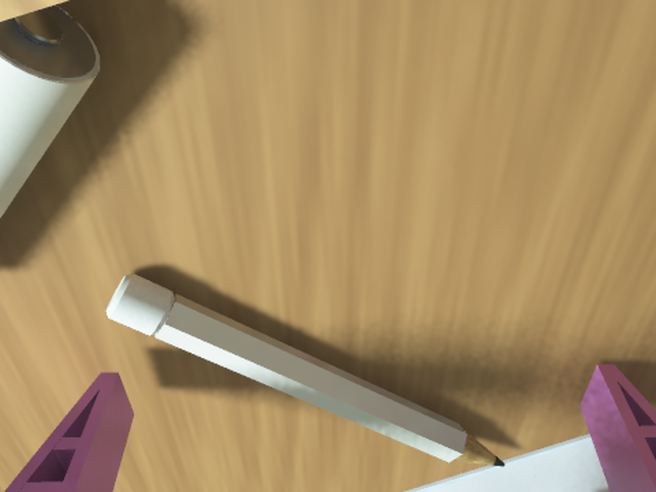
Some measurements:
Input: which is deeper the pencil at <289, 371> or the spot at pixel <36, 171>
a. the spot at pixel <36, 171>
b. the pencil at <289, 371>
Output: b
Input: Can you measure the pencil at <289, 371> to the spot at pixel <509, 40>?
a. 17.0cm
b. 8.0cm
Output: b
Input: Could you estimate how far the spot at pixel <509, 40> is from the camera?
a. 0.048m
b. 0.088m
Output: b
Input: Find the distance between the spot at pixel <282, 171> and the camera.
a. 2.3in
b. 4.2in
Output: b
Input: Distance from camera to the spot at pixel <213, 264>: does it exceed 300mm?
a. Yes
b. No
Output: b
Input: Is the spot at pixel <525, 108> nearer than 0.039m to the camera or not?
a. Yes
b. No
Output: b
